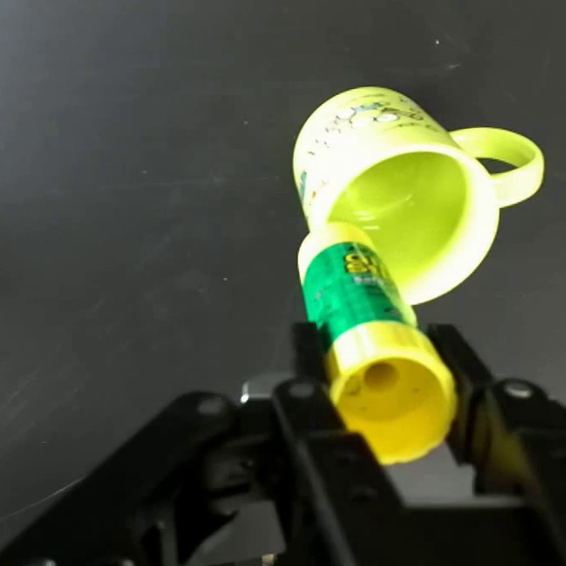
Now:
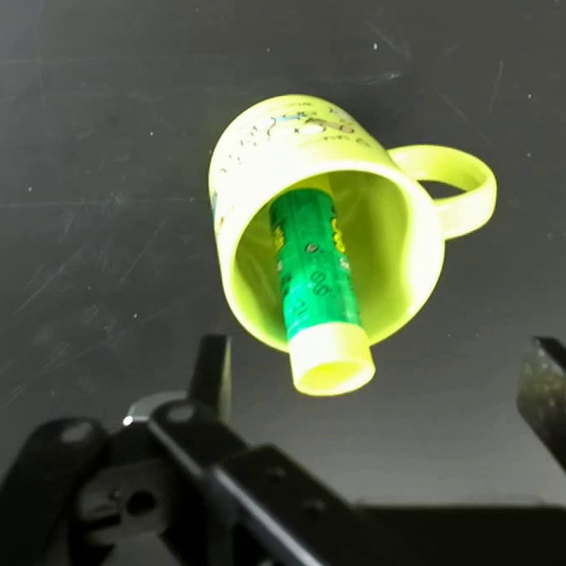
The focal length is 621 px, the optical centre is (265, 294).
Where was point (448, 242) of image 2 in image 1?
[502, 210]
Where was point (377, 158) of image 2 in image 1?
[443, 140]
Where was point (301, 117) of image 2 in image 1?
[377, 107]
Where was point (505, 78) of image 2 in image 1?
[552, 66]
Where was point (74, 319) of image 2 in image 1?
[175, 282]
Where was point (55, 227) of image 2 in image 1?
[162, 203]
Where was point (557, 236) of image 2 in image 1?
out of view
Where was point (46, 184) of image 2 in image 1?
[156, 167]
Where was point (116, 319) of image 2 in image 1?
[209, 282]
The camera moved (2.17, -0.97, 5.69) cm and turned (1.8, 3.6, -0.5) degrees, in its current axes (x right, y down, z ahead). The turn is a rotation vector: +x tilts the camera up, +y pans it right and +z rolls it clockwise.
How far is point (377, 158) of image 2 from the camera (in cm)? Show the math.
Same point in image 1: (443, 140)
Lens distortion: small
Without the rotation = (443, 140) rotated by (-1.8, -3.6, 0.5) degrees = (402, 164)
Disparity in x = 402 - 377 = 25 px
Pixels from centre = 402 - 265 = 137 px
Depth = (focal length · move right - pixels from centre · move ahead) / disparity = (621 · 2.17 - 137 · 5.69) / 25 = (1347.57 - 779.53) / 25 = 568.04 / 25 = 22.7 cm
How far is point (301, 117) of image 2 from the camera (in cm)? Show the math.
Same point in image 1: (377, 107)
Lens distortion: small
Without the rotation = (377, 107) rotated by (-1.8, -3.6, 0.5) degrees = (338, 131)
Disparity in x = 338 - 301 = 37 px
Pixels from centre = 338 - 265 = 73 px
Depth = (focal length · move right - pixels from centre · move ahead) / disparity = (621 · 2.17 - 73 · 5.69) / 37 = (1347.57 - 415.37) / 37 = 932.2 / 37 = 25.2 cm
